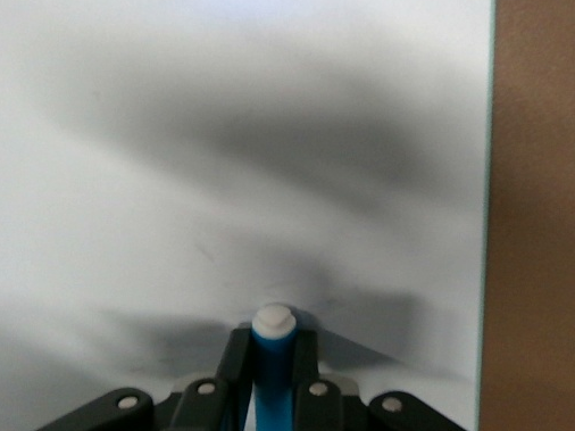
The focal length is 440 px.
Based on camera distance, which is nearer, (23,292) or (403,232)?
(403,232)

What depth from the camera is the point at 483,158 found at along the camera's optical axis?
140mm

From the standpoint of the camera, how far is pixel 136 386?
179 millimetres

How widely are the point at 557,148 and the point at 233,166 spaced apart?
10.6cm

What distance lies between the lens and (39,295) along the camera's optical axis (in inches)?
6.71

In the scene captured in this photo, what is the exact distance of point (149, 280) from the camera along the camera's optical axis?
0.16 meters

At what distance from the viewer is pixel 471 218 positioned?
0.15 metres

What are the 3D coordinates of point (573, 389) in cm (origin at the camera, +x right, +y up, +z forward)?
(10.9, -6.6, 16.4)

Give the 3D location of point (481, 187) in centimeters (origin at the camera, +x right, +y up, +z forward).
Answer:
(6.4, 0.9, 14.2)

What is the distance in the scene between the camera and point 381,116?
139mm

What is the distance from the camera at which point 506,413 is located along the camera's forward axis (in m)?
0.17

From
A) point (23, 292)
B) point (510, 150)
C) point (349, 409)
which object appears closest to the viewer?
point (349, 409)

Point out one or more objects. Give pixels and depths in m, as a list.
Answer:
- clipboard [223, 94]: 0.141 m
- marker [274, 379]: 0.152 m

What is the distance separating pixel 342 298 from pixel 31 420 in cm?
14.2

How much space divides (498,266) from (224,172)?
0.330ft

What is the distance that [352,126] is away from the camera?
5.53 inches

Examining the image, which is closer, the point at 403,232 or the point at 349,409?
the point at 349,409

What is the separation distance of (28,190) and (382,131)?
125mm
